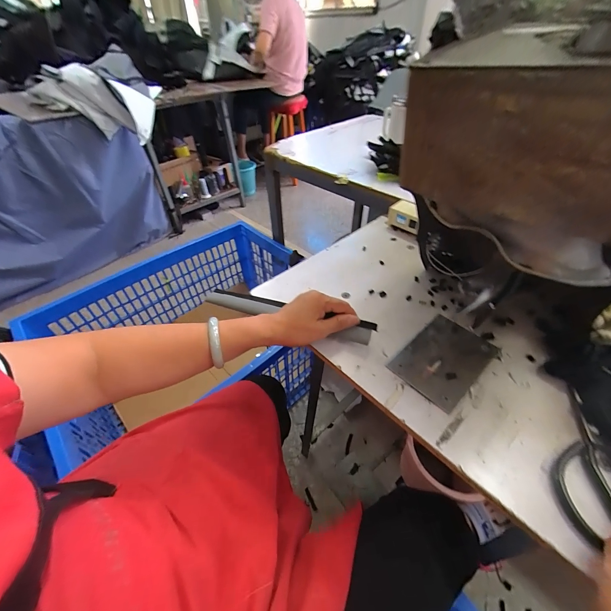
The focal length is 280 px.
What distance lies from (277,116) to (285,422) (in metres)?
2.60

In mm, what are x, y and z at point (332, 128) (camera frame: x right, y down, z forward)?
(108, -713, 1144)

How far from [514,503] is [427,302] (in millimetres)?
280

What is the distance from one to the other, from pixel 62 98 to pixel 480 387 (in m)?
1.90

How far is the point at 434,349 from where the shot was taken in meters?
0.40

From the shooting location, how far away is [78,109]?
1303 millimetres

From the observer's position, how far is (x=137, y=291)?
40.93 inches

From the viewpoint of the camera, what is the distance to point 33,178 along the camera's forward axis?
132.1 centimetres

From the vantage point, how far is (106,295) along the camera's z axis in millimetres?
971

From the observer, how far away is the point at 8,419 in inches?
8.94

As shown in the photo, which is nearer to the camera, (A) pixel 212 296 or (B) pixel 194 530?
(B) pixel 194 530

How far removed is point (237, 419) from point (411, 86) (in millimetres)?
506

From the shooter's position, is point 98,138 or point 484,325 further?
point 98,138

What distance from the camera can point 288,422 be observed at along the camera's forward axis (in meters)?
0.63

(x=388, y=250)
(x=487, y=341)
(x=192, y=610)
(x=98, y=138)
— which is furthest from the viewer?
(x=98, y=138)

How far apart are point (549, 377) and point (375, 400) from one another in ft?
0.76

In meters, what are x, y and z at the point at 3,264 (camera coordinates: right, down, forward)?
(-1.435, -0.193, 1.355)

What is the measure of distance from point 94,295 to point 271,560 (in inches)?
38.95

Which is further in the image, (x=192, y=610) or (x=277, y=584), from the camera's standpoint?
(x=277, y=584)

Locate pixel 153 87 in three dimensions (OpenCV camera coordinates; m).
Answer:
(-0.801, -1.151, 1.504)

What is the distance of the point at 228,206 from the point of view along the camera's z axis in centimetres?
215.3

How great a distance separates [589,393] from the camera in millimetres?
339

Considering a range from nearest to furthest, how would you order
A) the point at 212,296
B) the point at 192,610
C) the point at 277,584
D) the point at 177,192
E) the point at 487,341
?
1. the point at 192,610
2. the point at 277,584
3. the point at 487,341
4. the point at 212,296
5. the point at 177,192
